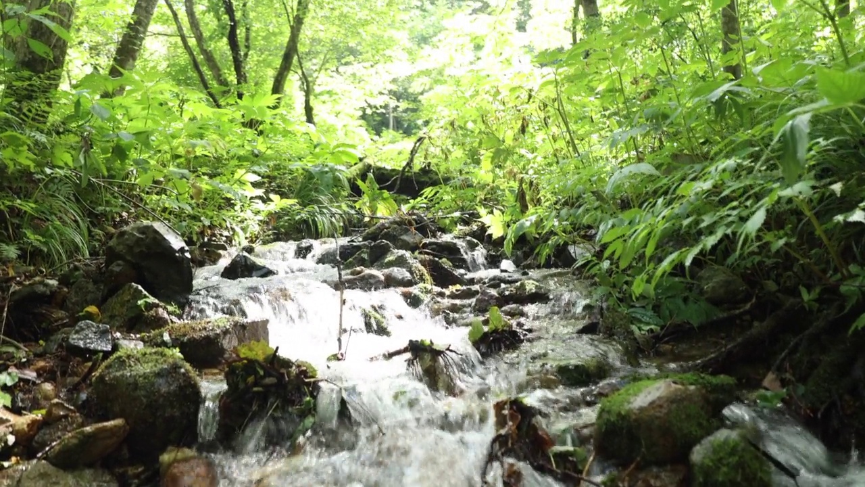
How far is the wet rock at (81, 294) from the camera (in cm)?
399.0
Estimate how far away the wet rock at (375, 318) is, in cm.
476.2
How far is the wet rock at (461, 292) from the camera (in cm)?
545.9
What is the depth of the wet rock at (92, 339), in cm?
320.1
